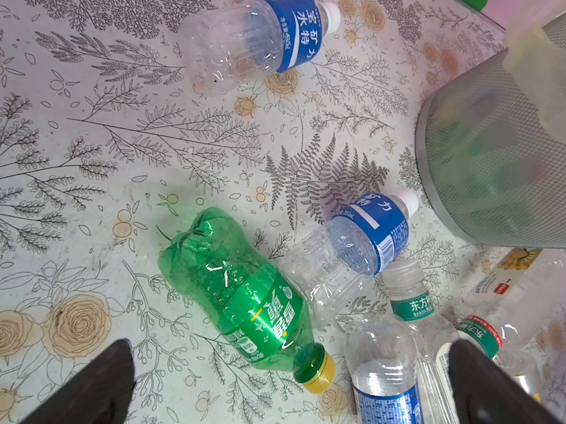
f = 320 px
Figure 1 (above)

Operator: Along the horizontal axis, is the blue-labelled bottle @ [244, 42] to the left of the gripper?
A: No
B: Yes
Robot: B
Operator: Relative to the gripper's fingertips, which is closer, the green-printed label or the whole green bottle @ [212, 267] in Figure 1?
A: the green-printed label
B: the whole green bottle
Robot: B
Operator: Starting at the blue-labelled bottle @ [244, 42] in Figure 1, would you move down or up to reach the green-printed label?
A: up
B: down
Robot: B
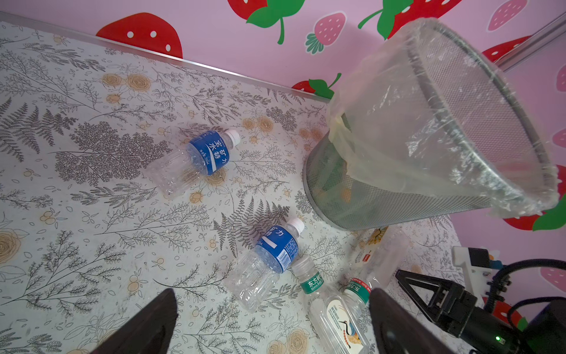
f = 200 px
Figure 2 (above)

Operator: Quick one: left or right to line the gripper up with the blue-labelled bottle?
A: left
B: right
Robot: A
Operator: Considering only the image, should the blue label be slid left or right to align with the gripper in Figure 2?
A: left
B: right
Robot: B
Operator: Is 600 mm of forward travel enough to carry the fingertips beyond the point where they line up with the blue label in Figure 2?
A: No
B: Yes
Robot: B
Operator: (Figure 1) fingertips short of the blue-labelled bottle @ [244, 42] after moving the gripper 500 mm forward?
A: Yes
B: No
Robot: B
